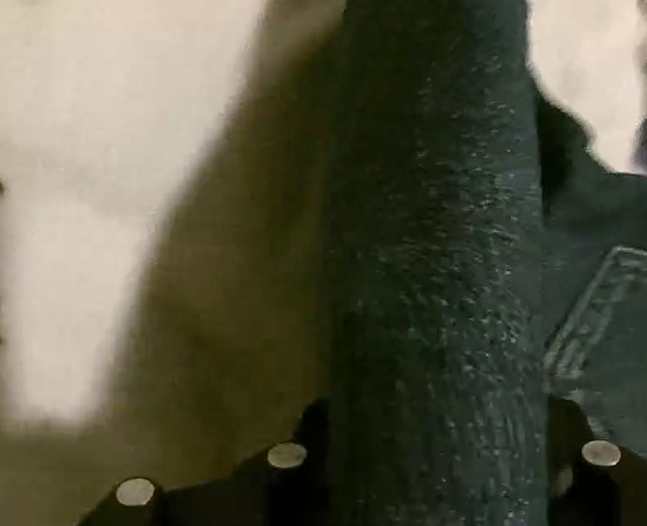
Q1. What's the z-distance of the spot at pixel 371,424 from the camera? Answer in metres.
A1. 0.077

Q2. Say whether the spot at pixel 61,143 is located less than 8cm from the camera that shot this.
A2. no

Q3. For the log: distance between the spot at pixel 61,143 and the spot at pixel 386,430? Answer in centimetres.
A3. 10.9

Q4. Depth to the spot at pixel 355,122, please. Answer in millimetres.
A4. 103

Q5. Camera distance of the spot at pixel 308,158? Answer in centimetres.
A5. 14.8

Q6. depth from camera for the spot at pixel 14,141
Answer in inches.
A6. 4.6

